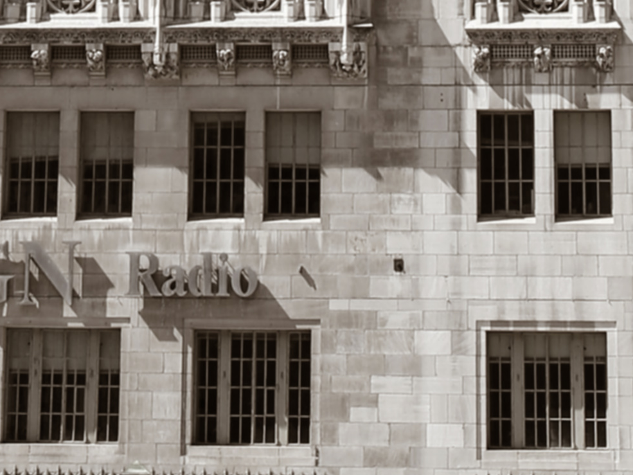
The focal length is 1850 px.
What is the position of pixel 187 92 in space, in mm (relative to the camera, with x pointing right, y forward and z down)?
(-2686, 38625, -3004)

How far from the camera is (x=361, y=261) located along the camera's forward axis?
37.9 metres

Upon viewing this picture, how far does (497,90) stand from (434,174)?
85.7 inches

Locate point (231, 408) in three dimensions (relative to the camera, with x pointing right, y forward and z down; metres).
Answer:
(-1.71, 37.60, 3.47)

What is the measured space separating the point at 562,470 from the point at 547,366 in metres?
2.17

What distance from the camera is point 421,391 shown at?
3730 cm

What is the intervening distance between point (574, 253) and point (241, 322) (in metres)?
6.80

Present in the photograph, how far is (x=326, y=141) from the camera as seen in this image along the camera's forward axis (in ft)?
126

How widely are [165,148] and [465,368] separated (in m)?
7.63

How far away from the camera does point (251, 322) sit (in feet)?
123

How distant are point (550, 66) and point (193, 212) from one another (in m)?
7.86

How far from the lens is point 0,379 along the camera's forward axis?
37.4m

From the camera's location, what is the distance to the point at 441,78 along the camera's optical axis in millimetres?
38762

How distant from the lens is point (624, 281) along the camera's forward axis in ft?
124

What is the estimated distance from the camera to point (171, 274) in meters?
37.6

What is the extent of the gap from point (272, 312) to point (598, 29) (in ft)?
28.6

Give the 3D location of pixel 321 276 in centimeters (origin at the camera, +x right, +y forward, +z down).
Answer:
(10, 3781, 78)

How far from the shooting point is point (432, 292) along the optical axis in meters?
37.8
